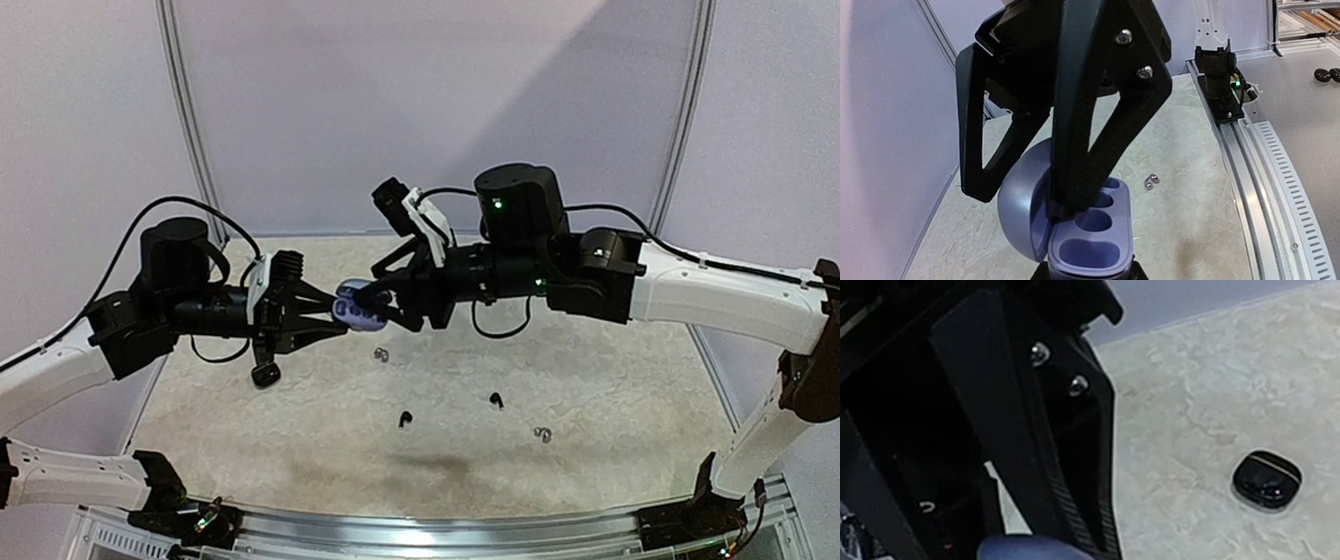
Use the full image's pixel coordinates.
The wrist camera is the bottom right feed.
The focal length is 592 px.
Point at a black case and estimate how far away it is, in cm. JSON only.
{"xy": [1266, 479], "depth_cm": 46.6}
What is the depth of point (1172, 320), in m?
0.713
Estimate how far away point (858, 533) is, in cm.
49.2
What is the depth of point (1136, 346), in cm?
64.2
